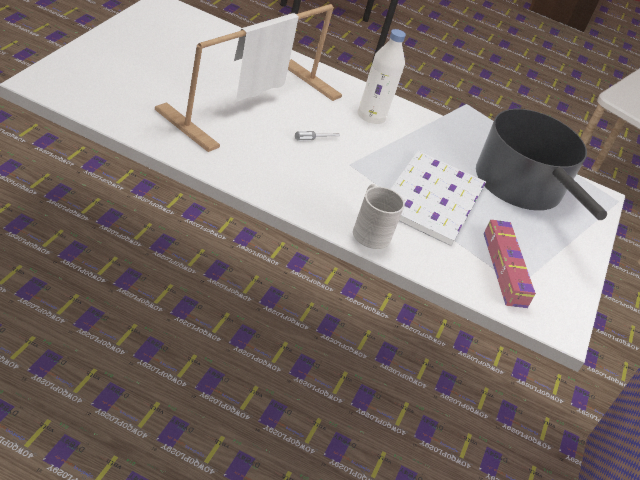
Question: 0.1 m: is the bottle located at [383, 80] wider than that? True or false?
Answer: false

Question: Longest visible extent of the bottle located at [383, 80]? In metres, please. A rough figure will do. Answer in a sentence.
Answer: It measures roughly 0.2 m.

